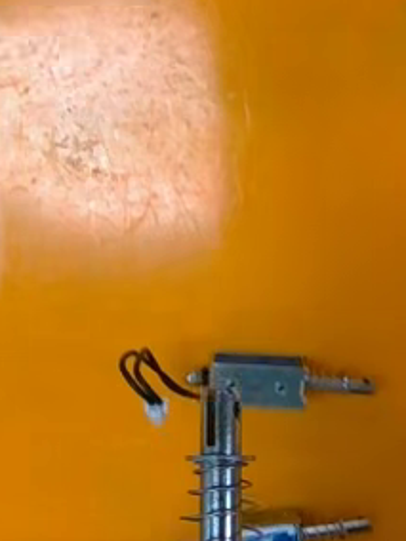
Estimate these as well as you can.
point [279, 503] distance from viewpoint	10 inches
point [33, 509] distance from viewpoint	10 inches
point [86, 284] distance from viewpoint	10 inches
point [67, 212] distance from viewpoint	10 inches
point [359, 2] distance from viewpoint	9 inches
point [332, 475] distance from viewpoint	10 inches
